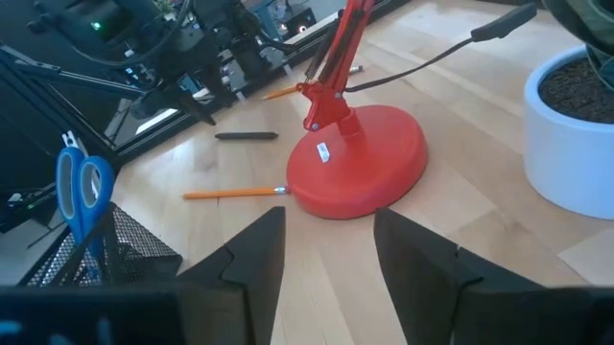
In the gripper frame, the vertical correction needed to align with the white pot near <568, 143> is 0.4 in up.
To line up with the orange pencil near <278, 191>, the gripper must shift left.
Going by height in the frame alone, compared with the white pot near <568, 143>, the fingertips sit lower.
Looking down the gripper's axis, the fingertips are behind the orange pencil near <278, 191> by 9.1 in.
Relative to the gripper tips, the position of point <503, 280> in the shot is lower.
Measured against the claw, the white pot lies right.
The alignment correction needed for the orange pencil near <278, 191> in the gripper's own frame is 1.7 in left and 3.4 in down.
